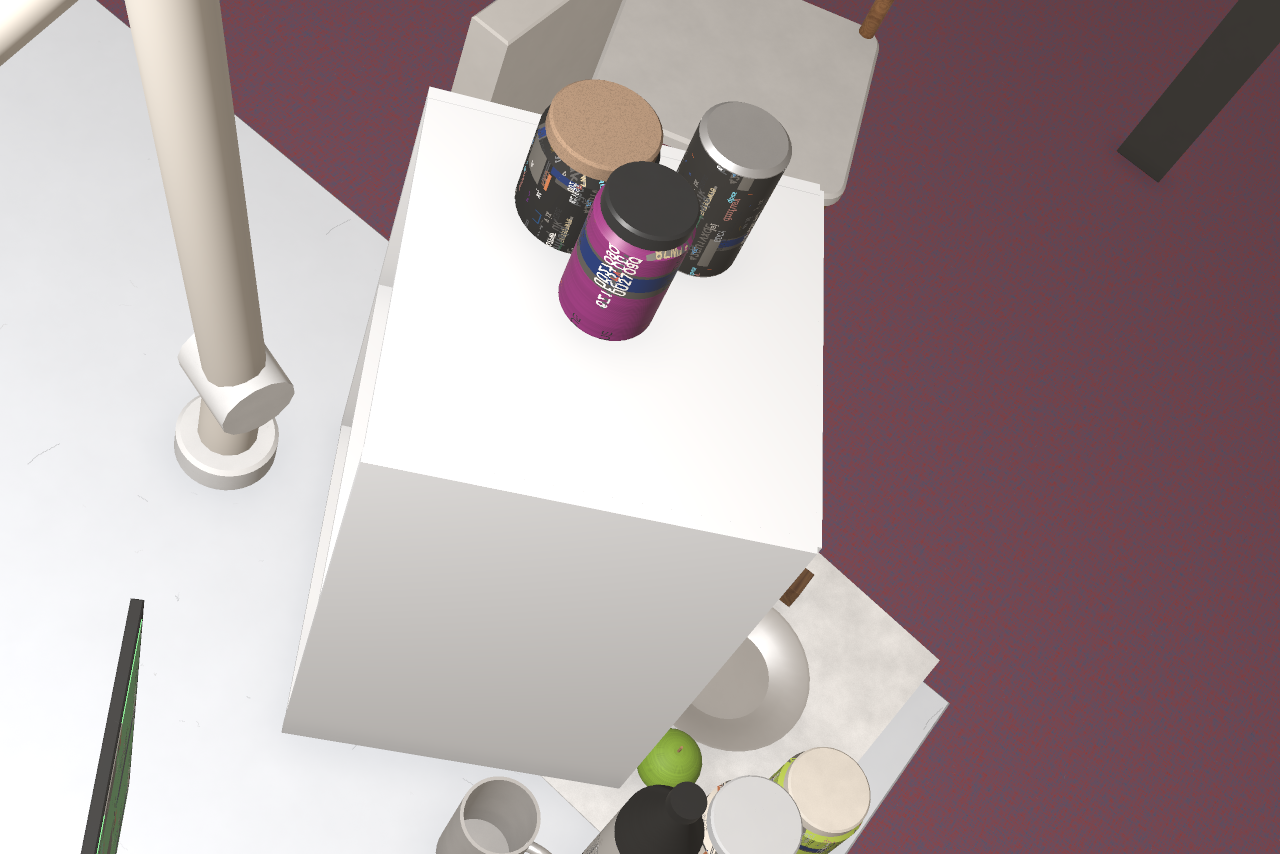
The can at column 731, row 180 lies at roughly 1.09 meters from the camera.
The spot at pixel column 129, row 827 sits 1.35 meters from the camera.
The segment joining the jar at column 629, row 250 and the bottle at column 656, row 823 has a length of 0.49 meters.
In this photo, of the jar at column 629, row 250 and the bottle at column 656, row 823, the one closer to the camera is the jar.
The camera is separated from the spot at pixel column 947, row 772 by 2.67 meters.
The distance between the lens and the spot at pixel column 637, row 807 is 1.30 meters.
